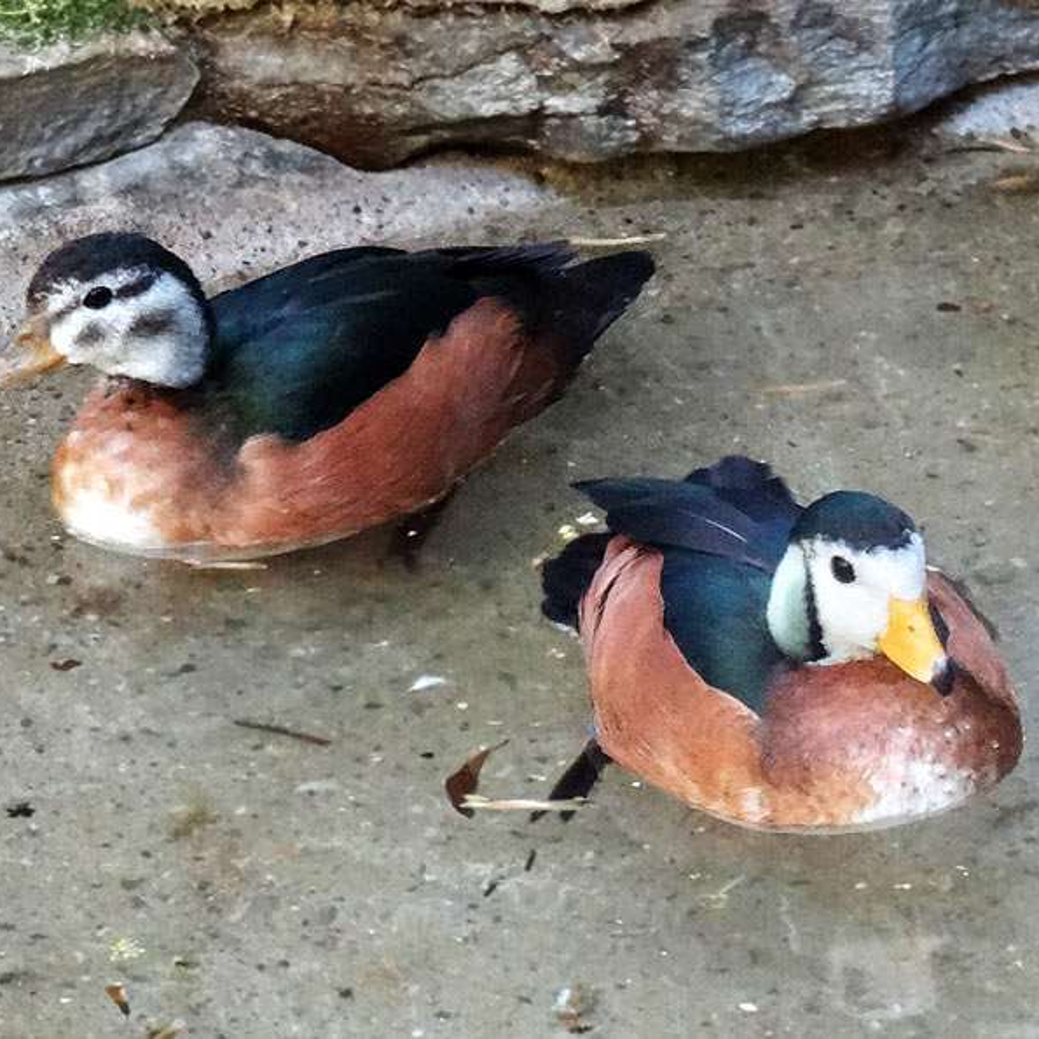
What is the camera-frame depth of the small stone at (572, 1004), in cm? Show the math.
Edge pixels: (554, 1003), (597, 1003)
Actual size parallel to the image plane: about 6.5 cm
Apparent size = 597 - 554 = 43 px
Focal length: about 1900 px
Distance from the camera = focal length * actual size / apparent size = 1900 * 6.5 / 43 = 287.2 cm
